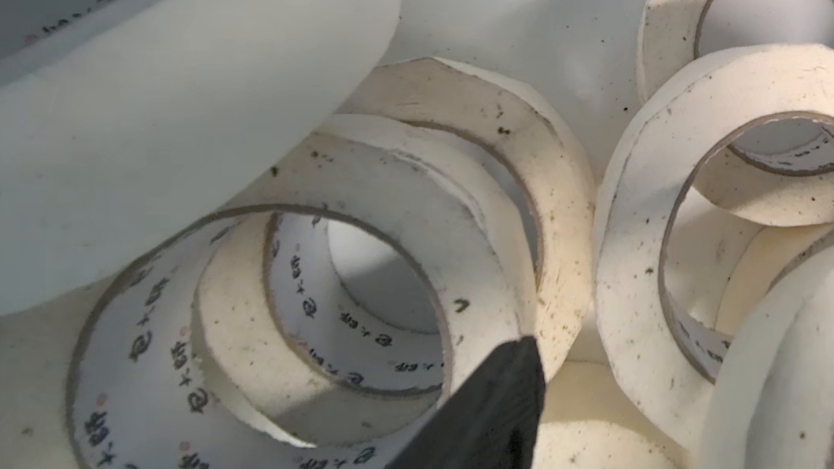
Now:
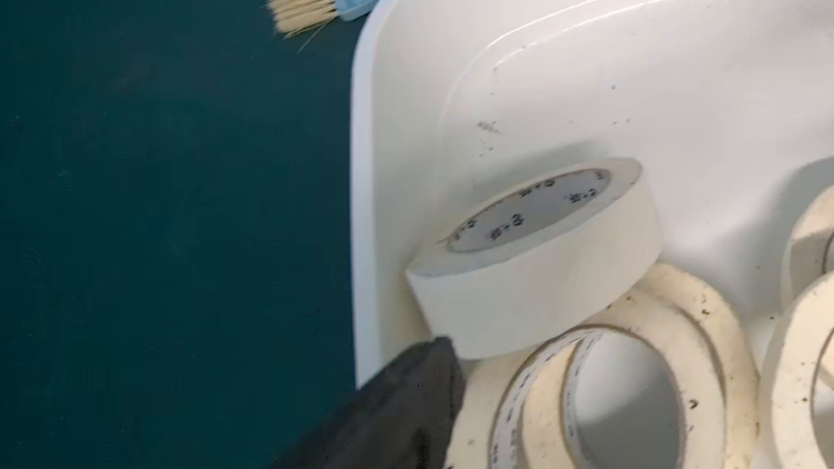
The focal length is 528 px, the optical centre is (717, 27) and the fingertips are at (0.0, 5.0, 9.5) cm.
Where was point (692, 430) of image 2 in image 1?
[462, 342]
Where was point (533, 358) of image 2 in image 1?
[131, 278]
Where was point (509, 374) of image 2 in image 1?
[81, 315]
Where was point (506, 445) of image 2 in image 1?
[158, 376]
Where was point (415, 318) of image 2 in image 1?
out of view
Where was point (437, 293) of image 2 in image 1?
out of view
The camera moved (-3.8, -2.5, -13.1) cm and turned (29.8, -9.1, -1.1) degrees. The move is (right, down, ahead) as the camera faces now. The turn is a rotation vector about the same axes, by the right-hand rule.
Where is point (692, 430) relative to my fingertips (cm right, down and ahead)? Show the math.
Match in image 1: (462, 342)
Lens distortion: small
Corrected for the turn = (462, 342) rotated by (-29.8, 9.1, 1.1) degrees = (414, 877)
Disparity in y = 877 − 430 = 447 px
Pixels from centre = 877 − 27 = 850 px
Depth = (focal length × move down − pixels from centre × move ahead) / disparity = (528 × (-2.5) − 850 × (-13.1)) / 447 = (-1320 − (-11135)) / 447 = 9815 / 447 = 22.0 cm
Right of the camera ≈ -1.0 cm
Down from the camera ≈ 15.7 cm
Offset = (right, down, depth) − fingertips = (-1.0, 15.7, 22.0) − (0.0, 5.0, 9.5) = (-1.0, 10.7, 12.5) cm
Would the fingertips close on that exact spot? no
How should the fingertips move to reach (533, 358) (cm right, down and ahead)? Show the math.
Match in image 1: (131, 278)
Lens distortion: small
Corrected for the turn = (131, 278) rotated by (-29.8, 9.1, 1.1) degrees = (67, 647)
Disparity in x = 67 − 533 = -466 px
Pixels from centre = 67 − 717 = -650 px
Depth = (focal length × move right − pixels from centre × move ahead) / disparity = (528 × (-3.8) − (-650) × (-13.1)) / (-466) = (-2006.4 − 8515) / (-466) = -10521.4 / (-466) = 22.6 cm
Right of the camera ≈ -7.9 cm
Down from the camera ≈ 13.3 cm
Offset = (right, down, depth) − fingertips = (-7.9, 13.3, 22.6) − (0.0, 5.0, 9.5) = (-7.9, 8.3, 13.1) cm
Would the fingertips close on that exact spot? no
